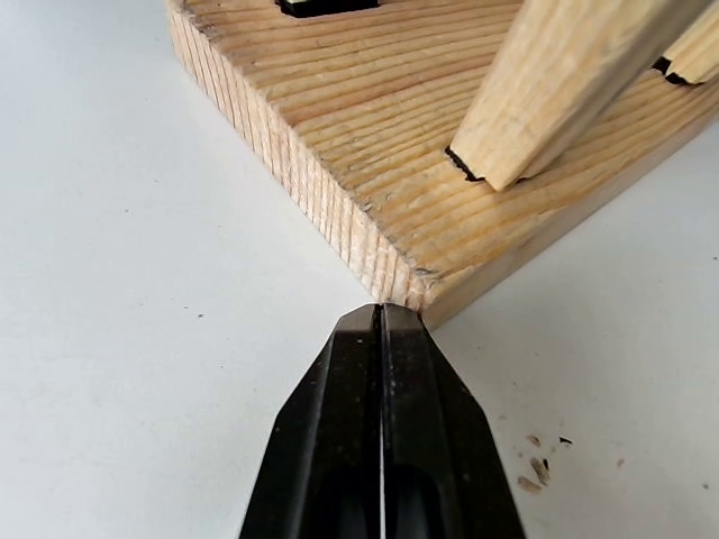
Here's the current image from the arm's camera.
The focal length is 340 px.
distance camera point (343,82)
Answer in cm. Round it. 11 centimeters
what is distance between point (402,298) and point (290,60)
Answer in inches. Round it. 4 inches
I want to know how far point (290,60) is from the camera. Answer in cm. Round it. 12 centimeters
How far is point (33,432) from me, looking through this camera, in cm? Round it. 8 centimeters
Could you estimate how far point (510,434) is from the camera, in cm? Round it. 10 centimeters
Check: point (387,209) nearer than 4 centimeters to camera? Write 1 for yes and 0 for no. 0
